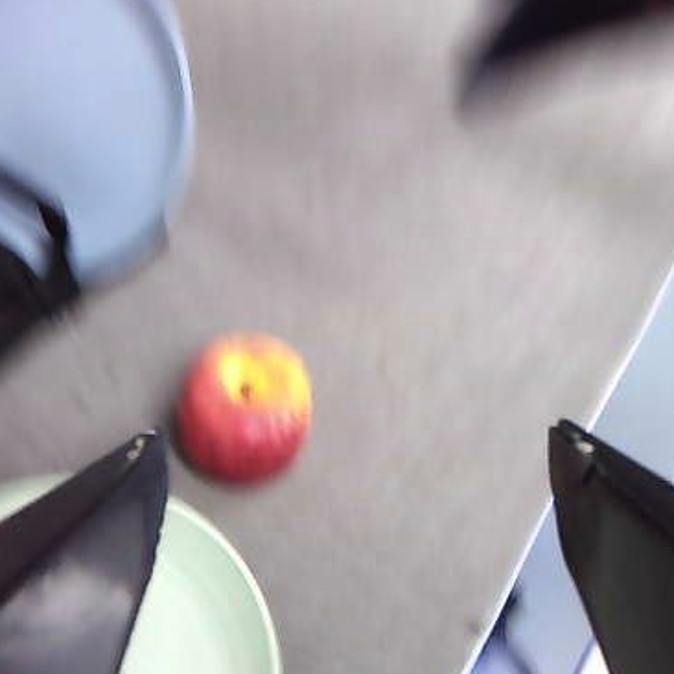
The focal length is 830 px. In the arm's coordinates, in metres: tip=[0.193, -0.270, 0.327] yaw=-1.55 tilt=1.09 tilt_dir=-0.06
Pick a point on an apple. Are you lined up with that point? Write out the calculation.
Apple: pixel (247, 407)
Spot straight below the gripper: below the image
Gap right in the image ~ -0.021 m
Gap up in the image ~ 0.167 m
Image right, in the arm's axes = (cos(yaw), sin(yaw)) = (cos(-1.55), sin(-1.55)) = (0.021, -1.000)
Image up, in the arm's axes = (-sin(yaw), cos(yaw)) = (1.000, 0.021)
Move = gap right * image right + gap up * image up = -0.021 * (0.021, -1.000) + 0.167 * (1.000, 0.021) = (0.167, 0.025) m
Goal = tip + move = (0.193, -0.270) + (0.167, 0.025) = (0.360, -0.245) m
Distance to move = sqrt(0.167**2 + 0.025**2) = 0.169 m
Lined up (within 0.02 m)? 0.169 >= 0.02, so no
